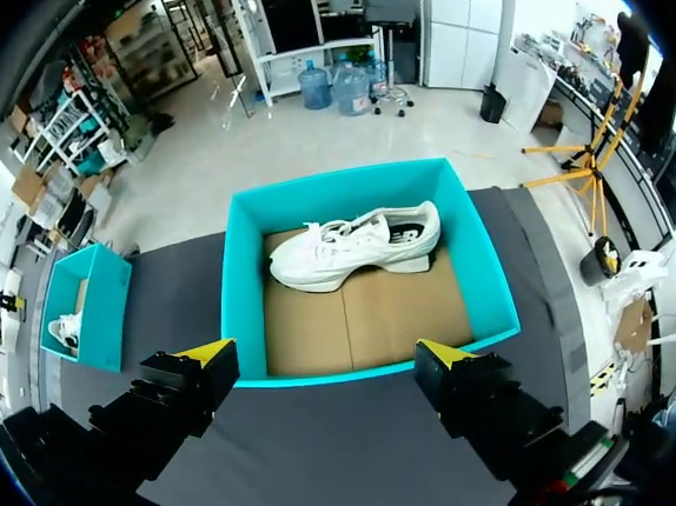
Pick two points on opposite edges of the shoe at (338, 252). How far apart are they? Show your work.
Physical size ≈ 27.7 cm
Edges: (270, 267), (440, 231)
Apparent size = √((440 - 270)² + (267 - 231)²) = 174 px
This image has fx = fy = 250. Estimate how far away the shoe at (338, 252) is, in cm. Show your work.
Depth = focal length × physical size / apparent size = 250 × 27.7 / 174 = 39.8 cm
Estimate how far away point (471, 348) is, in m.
0.232
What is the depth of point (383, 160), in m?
1.628
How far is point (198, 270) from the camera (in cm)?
49.6
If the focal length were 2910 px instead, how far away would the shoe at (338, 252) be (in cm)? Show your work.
Depth = focal length × physical size / apparent size = 2910 × 27.7 / 174 = 463.3 cm
